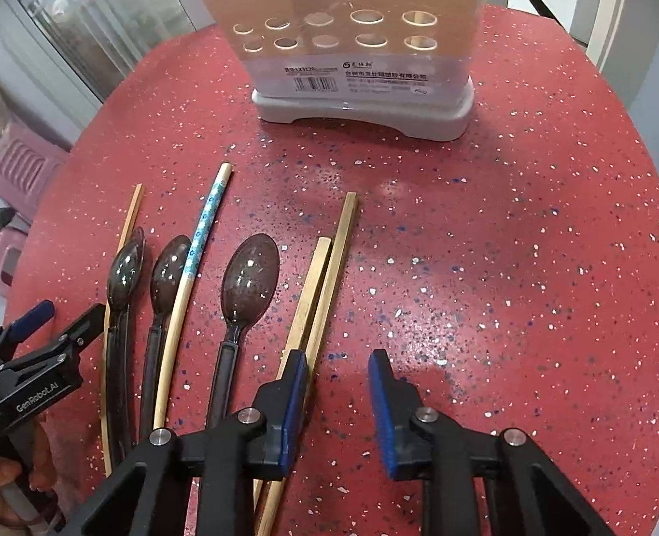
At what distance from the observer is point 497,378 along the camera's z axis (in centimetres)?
11.3

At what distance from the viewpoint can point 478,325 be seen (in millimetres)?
124

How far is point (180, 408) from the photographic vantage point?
0.452 feet

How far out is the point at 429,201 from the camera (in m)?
0.15

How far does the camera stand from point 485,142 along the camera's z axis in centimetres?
16.1

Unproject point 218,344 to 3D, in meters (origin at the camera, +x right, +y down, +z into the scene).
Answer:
(-0.059, 0.040, 0.147)

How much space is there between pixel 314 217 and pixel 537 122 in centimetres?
18.1

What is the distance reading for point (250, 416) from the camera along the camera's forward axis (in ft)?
0.24

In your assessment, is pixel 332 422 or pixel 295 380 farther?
pixel 332 422

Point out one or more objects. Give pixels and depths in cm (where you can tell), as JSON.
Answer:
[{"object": "red speckled table", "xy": [513, 255], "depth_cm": 13.2}, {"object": "beige utensil holder", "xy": [344, 28]}]

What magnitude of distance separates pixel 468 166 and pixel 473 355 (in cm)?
10.9

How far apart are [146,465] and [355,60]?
188 millimetres

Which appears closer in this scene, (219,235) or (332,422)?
(332,422)

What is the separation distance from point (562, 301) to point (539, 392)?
4.8cm

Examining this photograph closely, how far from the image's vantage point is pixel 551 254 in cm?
12.7

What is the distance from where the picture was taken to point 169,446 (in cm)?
5.9

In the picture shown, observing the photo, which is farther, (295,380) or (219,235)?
(219,235)

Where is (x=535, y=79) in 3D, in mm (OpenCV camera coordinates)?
(183, -174, 179)
